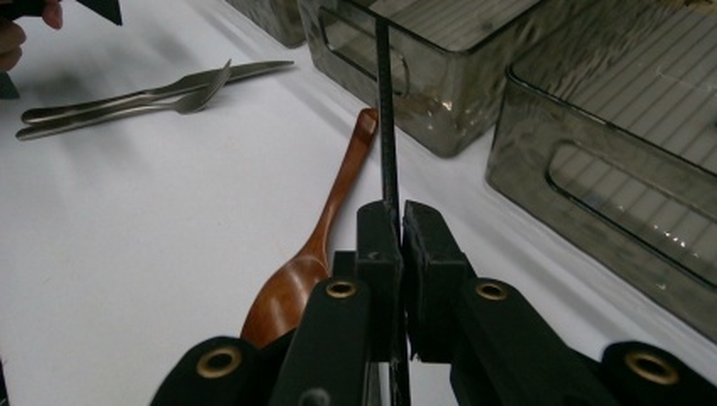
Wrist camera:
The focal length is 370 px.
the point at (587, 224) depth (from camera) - 17.3 cm
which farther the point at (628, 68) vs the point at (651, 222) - The point at (628, 68)
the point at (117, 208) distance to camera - 24.7 cm
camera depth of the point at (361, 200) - 22.3 cm
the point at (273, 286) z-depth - 18.6 cm
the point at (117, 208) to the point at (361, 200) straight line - 16.6 cm
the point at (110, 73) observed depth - 33.7 cm
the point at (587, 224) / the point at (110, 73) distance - 39.7 cm
